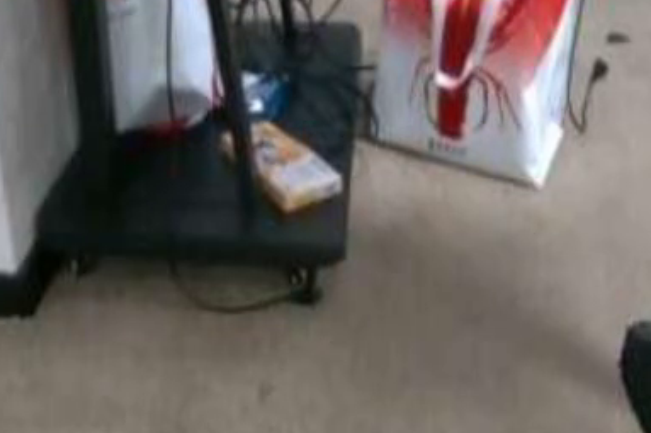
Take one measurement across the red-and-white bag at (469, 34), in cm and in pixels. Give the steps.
Real size ≈ 27.2 cm
Edge pixels: (385, 22), (571, 49)
Size in the image = √((571 − 385)² + (49 − 22)²) = 188 px
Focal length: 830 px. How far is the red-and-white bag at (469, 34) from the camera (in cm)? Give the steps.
Distance = focal length × real size / size in the image = 830 × 27.2 / 188 = 120.1 cm
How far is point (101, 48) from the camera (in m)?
1.038
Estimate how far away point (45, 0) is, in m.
1.073
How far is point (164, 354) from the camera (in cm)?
100.4
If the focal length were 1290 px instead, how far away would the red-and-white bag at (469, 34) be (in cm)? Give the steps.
Distance = focal length × real size / size in the image = 1290 × 27.2 / 188 = 186.6 cm
